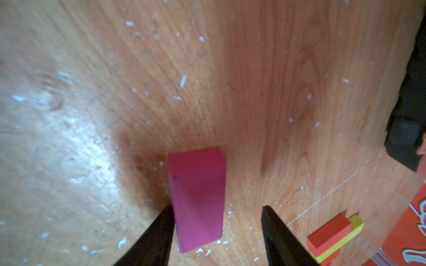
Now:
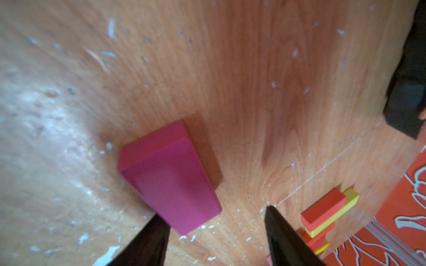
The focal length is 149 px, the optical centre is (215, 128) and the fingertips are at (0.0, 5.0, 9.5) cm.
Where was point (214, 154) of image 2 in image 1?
[237, 174]
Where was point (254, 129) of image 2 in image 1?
[272, 155]
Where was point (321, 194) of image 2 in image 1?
[327, 219]
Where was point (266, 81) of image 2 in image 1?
[285, 117]
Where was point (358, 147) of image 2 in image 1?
[362, 175]
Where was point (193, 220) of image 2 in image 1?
[210, 234]
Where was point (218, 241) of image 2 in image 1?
[229, 258]
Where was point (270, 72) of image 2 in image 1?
[289, 110]
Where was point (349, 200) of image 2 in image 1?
[354, 226]
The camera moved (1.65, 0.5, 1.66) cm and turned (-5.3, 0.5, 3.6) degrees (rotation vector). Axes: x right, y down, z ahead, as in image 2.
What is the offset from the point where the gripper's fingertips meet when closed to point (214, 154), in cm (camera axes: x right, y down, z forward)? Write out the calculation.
Match in image 1: (237, 174)
Lens distortion: small
Without the rotation = (237, 174) rotated by (5.3, -0.5, -3.6) degrees = (238, 158)
Disparity in x = 238 − 214 = 24 px
Pixels from centre = 238 − 215 = 23 px
Depth = (focal length × move right − pixels from centre × move ahead) / disparity = (149 × 1.65 − 23 × 1.66) / 24 = (245.85 − 38.18) / 24 = 207.67 / 24 = 8.7 cm
Right of the camera = (x − centre x) × depth / focal length = (214 − 215) × 8.7 / 149 = -0.1 cm
Down from the camera = (y − centre y) × depth / focal length = (154 − 128) × 8.7 / 149 = 1.5 cm
Offset = (right, down, depth) − fingertips = (-0.1, 1.5, 8.7) − (0.0, 5.0, 9.5) = (-0.1, -3.5, -0.8) cm
Would the fingertips close on that exact spot? no
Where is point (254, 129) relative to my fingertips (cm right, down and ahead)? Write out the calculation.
Match in image 1: (272, 155)
Lens distortion: small
Without the rotation = (272, 155) rotated by (5.3, -0.5, -3.6) degrees = (271, 137)
Disparity in x = 271 − 254 = 17 px
Pixels from centre = 271 − 215 = 56 px
Depth = (focal length × move right − pixels from centre × move ahead) / disparity = (149 × 1.65 − 56 × 1.66) / 17 = (245.85 − 92.96) / 17 = 152.89 / 17 = 9.0 cm
Right of the camera = (x − centre x) × depth / focal length = (254 − 215) × 9.0 / 149 = 2.4 cm
Down from the camera = (y − centre y) × depth / focal length = (129 − 128) × 9.0 / 149 = 0.1 cm
Offset = (right, down, depth) − fingertips = (2.4, 0.1, 9.0) − (0.0, 5.0, 9.5) = (2.4, -4.9, -0.5) cm
Would the fingertips close on that exact spot? no
